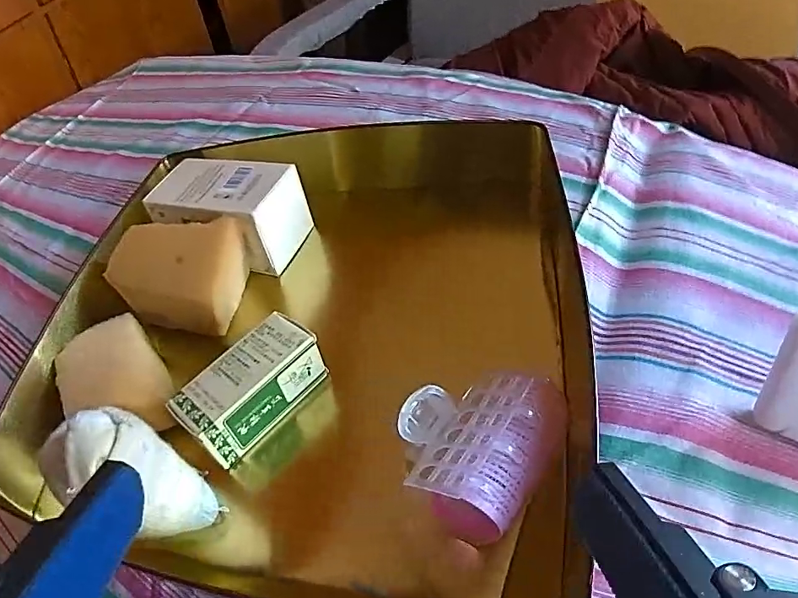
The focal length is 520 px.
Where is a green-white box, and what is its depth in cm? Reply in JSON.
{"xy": [251, 389], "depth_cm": 22.1}
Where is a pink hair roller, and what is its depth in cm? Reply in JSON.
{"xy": [487, 456], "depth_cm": 17.7}
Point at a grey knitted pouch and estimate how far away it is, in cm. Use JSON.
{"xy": [172, 493], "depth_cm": 18.7}
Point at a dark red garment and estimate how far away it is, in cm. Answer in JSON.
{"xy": [741, 77], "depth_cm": 38.1}
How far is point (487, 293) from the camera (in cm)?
28.0
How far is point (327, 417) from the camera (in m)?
0.250
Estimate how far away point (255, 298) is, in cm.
31.3
